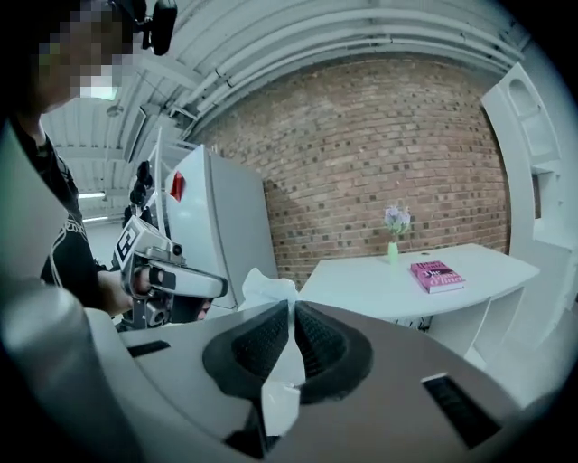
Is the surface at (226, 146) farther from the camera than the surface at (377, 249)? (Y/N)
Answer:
Y
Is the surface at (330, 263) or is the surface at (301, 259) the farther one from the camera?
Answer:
the surface at (301, 259)
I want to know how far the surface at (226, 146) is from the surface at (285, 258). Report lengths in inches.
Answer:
55.1 inches
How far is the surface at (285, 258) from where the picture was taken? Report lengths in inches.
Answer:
47.9 inches
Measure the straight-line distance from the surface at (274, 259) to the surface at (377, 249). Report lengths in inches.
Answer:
32.9 inches
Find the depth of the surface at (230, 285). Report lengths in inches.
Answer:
27.3 inches
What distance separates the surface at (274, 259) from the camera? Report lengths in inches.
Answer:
46.3 inches
